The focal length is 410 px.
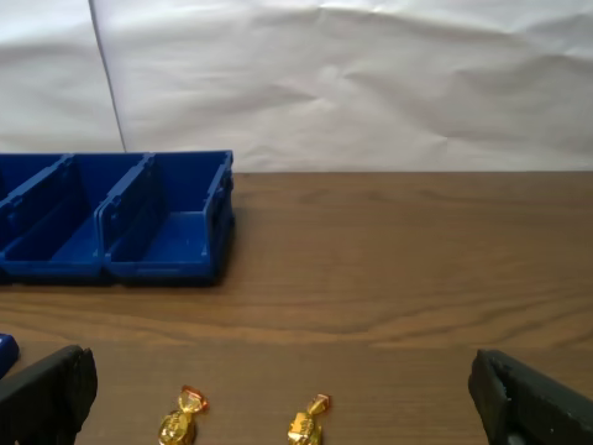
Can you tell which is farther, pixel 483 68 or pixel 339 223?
pixel 483 68

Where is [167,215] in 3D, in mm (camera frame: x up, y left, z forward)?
(8, 160, 498)

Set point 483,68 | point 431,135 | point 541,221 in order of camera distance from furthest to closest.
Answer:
point 431,135, point 483,68, point 541,221

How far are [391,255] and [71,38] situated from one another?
48.9 centimetres

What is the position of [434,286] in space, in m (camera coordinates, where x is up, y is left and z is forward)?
(-0.059, -0.128, 0.380)

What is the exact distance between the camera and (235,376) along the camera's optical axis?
292 millimetres

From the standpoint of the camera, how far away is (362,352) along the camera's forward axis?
310mm

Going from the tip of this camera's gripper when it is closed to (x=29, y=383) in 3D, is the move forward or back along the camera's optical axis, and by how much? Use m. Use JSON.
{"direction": "back", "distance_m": 0.027}

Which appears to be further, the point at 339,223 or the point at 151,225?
the point at 339,223

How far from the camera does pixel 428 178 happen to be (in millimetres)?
586

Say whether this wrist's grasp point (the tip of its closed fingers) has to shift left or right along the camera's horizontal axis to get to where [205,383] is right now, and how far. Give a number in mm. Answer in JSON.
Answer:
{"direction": "left", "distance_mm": 63}

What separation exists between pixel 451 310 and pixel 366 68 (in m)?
0.336

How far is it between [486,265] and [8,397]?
1.361ft

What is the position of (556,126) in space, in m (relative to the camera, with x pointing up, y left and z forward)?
(0.133, -0.361, 0.568)

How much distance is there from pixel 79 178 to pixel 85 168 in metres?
0.014

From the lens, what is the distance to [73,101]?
563 millimetres

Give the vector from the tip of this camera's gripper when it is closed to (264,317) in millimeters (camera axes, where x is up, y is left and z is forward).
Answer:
(-50, 25, 247)

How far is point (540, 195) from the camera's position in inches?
21.11

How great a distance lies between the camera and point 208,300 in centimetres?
36.4

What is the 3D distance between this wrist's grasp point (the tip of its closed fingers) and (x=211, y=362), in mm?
226

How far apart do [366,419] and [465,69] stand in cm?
45.9

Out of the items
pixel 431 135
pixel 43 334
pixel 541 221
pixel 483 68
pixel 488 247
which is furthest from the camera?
pixel 431 135

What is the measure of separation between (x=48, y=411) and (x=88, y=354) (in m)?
0.017

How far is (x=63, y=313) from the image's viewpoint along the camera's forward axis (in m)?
0.352

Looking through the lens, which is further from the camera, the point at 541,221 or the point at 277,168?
the point at 277,168

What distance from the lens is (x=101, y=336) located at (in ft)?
1.076

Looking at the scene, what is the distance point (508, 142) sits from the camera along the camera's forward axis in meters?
0.580
